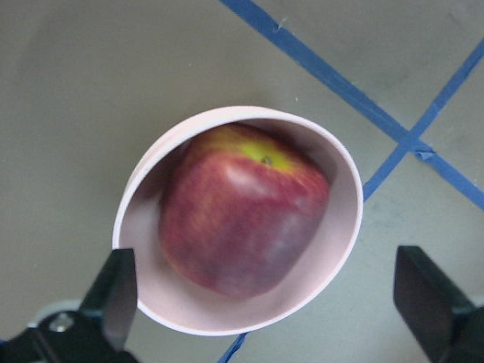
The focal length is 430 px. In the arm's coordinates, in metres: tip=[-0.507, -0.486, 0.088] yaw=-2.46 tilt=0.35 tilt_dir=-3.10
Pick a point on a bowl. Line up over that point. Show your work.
Bowl: at (186, 308)
Going straight down, the gripper lands at: (249, 233)
Error right in the image ≈ -0.026 m
Error up in the image ≈ -0.055 m
Image right, in the arm's axes = (cos(yaw), sin(yaw)) = (cos(-2.46), sin(-2.46)) = (-0.777, -0.630)
Image up, in the arm's axes = (-sin(yaw), cos(yaw)) = (0.630, -0.777)
Move = error right × image right + error up × image up = -0.026 × (-0.777, -0.630) + (-0.055) × (0.630, -0.777) = (-0.014, 0.059) m
New position = tip + move = (-0.507, -0.486) + (-0.014, 0.059) = (-0.521, -0.427) m
Distance to move = √((-0.014)² + 0.059²) = 0.061 m
Lined up to begin with (within 0.02 m)? 0.061 ≥ 0.02, so no
